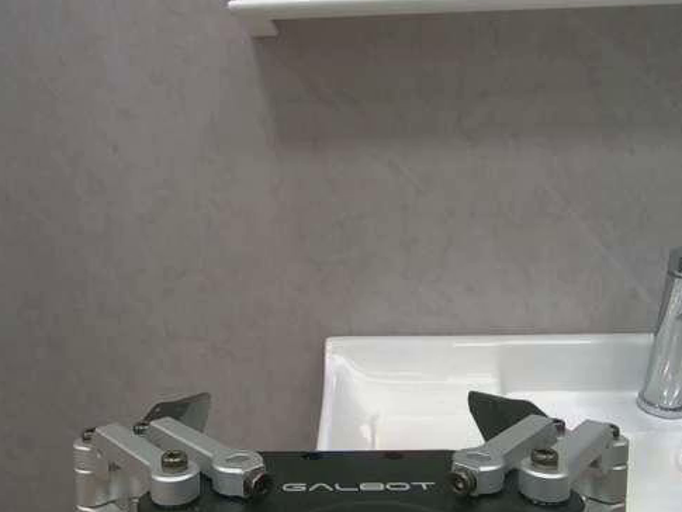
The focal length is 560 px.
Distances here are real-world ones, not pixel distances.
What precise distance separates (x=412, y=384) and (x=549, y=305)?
7.86 inches

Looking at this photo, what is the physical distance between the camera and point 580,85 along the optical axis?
2.129 ft

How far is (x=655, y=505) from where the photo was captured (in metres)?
0.610

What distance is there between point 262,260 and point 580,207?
0.392m

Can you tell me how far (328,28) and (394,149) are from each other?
15.6 centimetres

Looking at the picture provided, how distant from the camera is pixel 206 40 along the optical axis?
64.5 cm

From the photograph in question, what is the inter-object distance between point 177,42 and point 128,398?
0.471 metres

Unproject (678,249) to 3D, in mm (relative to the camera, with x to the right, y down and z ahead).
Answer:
(364, -6, 616)

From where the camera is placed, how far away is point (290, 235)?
0.692m

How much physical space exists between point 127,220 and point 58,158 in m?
0.113

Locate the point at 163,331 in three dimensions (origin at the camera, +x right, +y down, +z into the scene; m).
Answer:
(-0.236, 0.101, 0.724)

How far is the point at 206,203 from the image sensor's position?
68.6 centimetres

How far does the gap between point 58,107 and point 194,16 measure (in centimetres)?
20.2

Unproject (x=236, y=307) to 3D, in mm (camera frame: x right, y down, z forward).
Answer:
(-136, 67, 715)

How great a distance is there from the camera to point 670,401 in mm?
648

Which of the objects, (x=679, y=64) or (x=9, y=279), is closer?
(x=679, y=64)

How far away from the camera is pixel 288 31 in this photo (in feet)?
2.098

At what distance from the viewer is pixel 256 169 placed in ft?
2.215

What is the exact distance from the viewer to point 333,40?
64.1 centimetres
